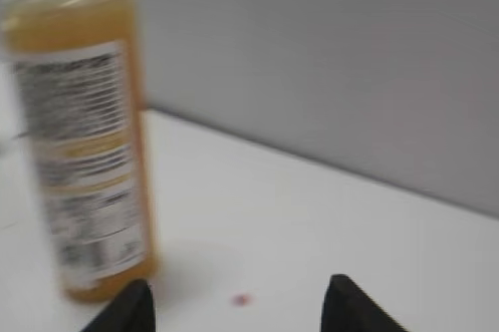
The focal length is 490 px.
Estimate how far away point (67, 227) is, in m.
0.214
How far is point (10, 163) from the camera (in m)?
0.382
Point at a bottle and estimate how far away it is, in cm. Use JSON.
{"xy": [72, 44], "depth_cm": 18.2}
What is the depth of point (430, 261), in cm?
24.6
